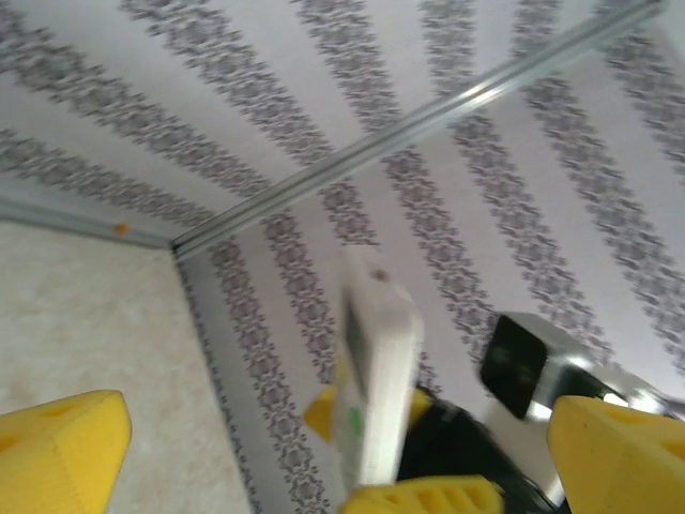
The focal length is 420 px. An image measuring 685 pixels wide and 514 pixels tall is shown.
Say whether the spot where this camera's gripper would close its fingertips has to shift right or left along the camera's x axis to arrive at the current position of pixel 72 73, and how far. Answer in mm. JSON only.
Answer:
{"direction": "left", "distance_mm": 267}

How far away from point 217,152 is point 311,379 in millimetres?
436

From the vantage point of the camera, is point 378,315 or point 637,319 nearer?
point 378,315

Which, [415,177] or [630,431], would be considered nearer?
[630,431]

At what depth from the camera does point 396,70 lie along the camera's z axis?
62.5 centimetres

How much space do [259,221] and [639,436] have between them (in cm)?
82.1

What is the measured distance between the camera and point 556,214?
0.69 metres

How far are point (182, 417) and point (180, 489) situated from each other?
0.351 feet

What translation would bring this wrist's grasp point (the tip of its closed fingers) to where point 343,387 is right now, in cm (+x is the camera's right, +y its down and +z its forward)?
(0.2, 1.3, 6.4)

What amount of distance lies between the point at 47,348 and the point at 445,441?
1.640ft

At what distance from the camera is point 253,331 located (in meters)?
0.84

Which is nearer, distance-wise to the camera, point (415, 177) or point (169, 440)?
point (169, 440)

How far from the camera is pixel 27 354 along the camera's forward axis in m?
0.48

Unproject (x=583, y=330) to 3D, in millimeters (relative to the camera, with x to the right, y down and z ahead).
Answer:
(395, 111, 663)

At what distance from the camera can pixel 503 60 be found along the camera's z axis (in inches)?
27.87

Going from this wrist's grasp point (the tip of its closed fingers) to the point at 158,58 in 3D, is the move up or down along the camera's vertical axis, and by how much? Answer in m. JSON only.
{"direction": "up", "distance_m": 0.250}

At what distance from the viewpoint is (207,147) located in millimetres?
627

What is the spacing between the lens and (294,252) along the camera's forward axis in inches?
32.60

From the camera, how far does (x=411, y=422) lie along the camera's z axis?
0.21 meters

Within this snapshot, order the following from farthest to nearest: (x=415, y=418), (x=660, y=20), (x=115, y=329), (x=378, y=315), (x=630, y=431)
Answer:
(x=660, y=20) > (x=115, y=329) > (x=415, y=418) > (x=378, y=315) > (x=630, y=431)

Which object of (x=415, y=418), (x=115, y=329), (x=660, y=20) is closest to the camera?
(x=415, y=418)

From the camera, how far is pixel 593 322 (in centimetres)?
65.9

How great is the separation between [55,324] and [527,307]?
0.69 metres

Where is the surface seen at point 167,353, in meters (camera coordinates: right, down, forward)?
(-0.278, 0.154, 0.694)

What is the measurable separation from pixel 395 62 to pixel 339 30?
0.13 m

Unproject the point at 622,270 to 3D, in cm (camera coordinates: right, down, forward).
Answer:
(45.1, 1.5, 65.4)

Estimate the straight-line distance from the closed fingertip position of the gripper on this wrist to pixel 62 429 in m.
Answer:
0.05
